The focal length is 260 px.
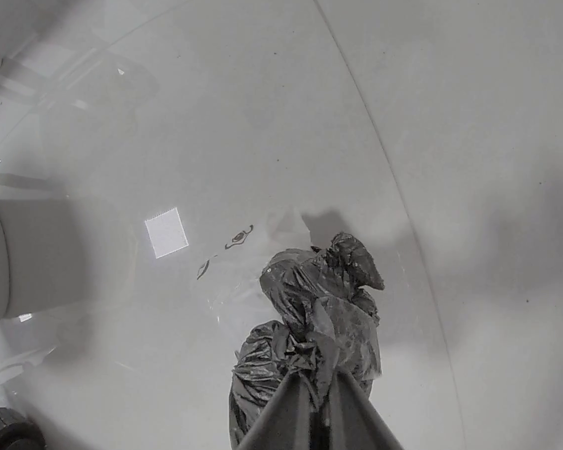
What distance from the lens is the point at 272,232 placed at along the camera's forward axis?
7.95 inches

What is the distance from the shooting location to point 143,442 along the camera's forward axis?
227mm

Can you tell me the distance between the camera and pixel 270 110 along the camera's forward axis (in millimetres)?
204

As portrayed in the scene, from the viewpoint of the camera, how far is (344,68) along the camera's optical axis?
0.195 m

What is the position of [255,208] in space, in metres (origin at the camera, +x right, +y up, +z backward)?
(-0.021, 0.013, -0.206)

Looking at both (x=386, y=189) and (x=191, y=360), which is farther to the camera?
(x=191, y=360)

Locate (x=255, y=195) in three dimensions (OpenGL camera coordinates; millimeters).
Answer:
(-21, 23, -206)

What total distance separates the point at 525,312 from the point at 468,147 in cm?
16.7

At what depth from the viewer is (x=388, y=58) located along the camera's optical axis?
190 mm

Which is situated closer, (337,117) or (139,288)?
(337,117)

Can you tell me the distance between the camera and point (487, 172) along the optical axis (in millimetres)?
178

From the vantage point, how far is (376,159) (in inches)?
7.57

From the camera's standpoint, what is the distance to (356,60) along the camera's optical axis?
0.636 ft

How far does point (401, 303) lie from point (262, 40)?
257 millimetres

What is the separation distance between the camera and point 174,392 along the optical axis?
219 millimetres

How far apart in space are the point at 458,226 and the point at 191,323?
243 mm

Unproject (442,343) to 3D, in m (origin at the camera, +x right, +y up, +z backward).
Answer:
(0.138, -0.103, -0.184)

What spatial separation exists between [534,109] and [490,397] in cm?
29.6

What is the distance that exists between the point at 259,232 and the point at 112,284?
0.157m

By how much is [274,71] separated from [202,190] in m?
0.117

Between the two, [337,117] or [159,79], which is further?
[159,79]
